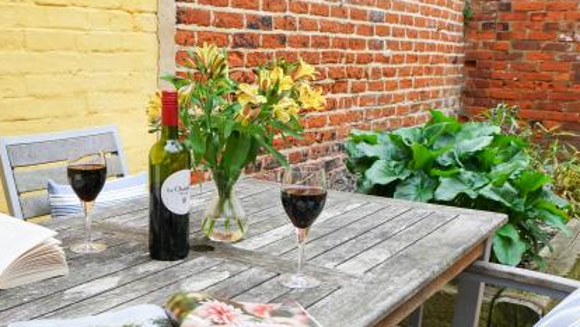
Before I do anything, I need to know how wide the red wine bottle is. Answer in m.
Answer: ~0.07 meters
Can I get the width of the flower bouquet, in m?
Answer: ~0.32 meters
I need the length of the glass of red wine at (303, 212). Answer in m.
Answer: ~0.20 meters
